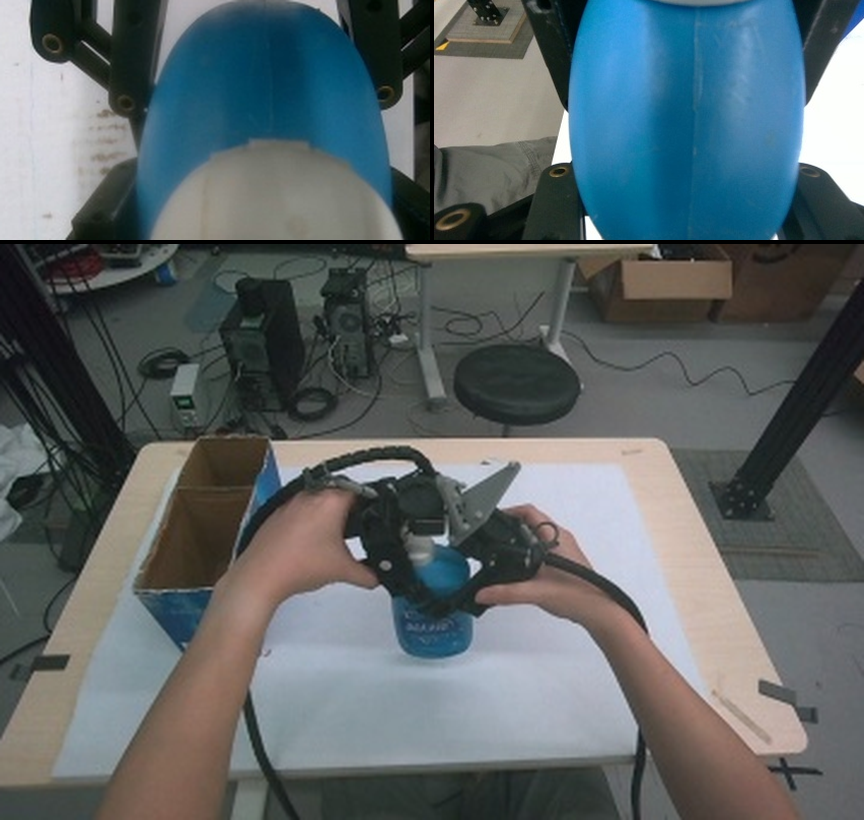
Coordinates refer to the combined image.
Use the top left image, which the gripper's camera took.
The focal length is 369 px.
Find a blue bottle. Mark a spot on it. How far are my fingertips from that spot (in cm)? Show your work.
Where the fingertips would meet: pixel (246, 195), depth ≈ 11.4 cm
Blue bottle: pixel (263, 87), depth ≈ 5.5 cm
Ahead = object depth - fingertip depth = 5.5 - 11.4 = -5.9 cm
Right of the fingertips ≈ -0.2 cm
Down from the fingertips ≈ -2.0 cm
Distance = sqrt(ahead^2 + right^2 + down^2) = sqrt((-5.9)^2 + (-0.2)^2 + (-2.0)^2) = 6.2 cm
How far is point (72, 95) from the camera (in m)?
0.29
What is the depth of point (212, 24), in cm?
6.6
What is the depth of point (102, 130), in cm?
29.1
